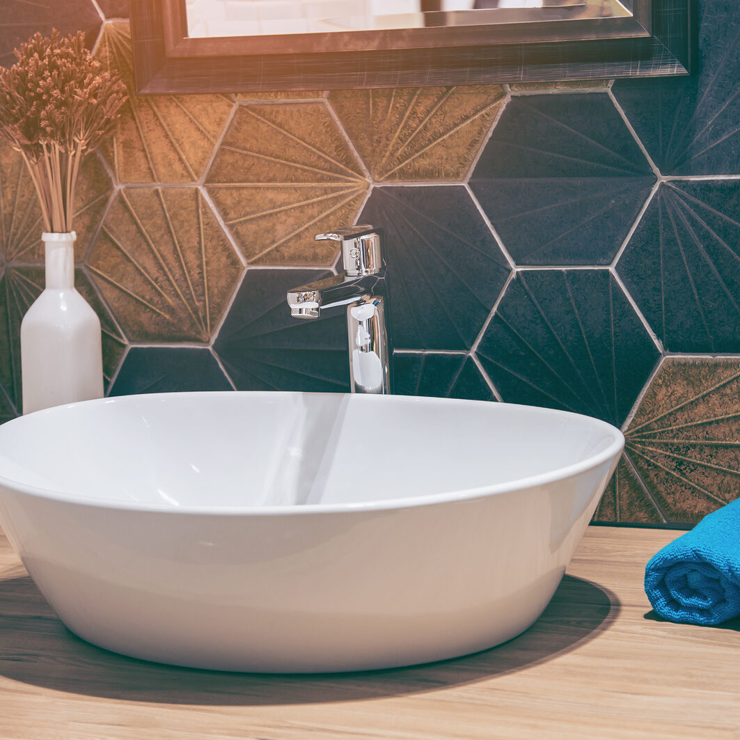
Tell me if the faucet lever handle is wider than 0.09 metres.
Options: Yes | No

No

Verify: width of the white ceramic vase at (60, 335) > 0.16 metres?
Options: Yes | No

No

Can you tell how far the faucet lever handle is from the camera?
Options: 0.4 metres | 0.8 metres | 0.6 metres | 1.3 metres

1.3 metres

